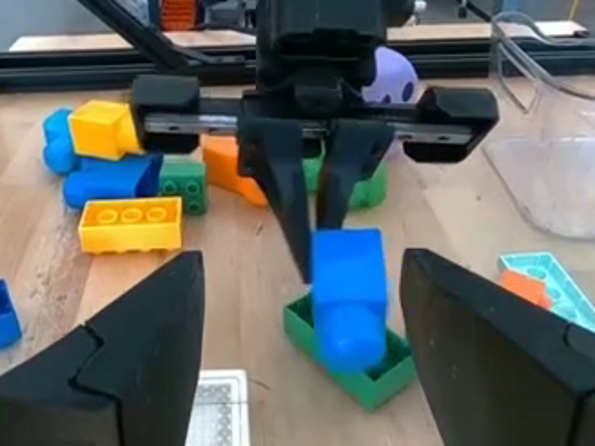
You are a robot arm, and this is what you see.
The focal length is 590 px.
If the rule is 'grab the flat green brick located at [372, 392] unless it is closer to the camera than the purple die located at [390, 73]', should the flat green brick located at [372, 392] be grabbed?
no

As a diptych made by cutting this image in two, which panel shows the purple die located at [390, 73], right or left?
right

